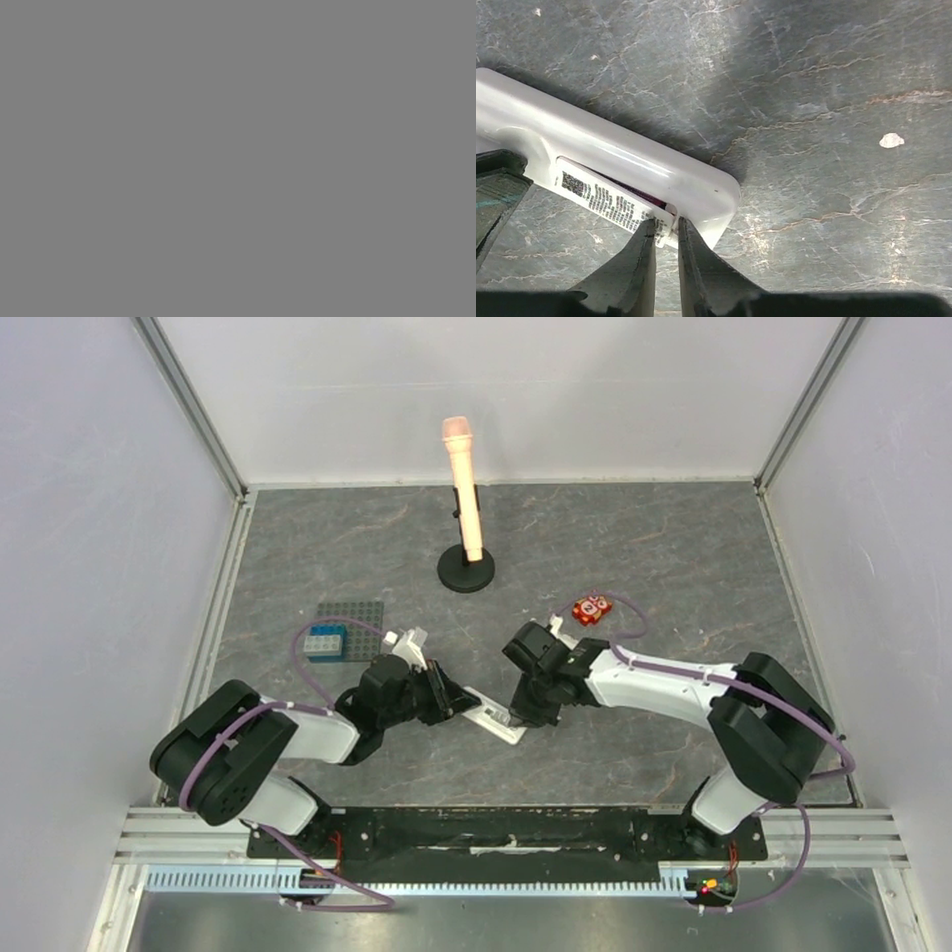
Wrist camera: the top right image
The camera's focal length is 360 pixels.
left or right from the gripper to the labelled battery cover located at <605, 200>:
left
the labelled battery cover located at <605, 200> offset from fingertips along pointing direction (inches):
0.4
